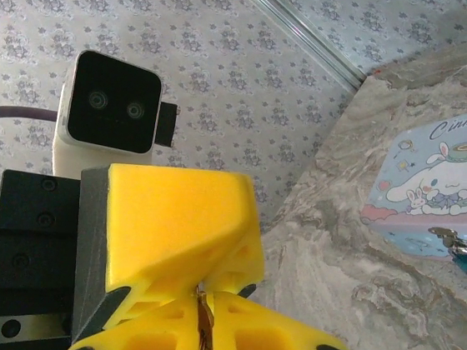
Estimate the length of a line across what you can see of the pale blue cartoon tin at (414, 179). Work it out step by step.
Physical size ≈ 13.8 cm
Edges: (414, 128), (414, 254)
Apparent size = 254 - 128 = 126 px
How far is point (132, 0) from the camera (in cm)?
64.4
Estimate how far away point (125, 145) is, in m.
0.142
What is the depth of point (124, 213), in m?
0.075
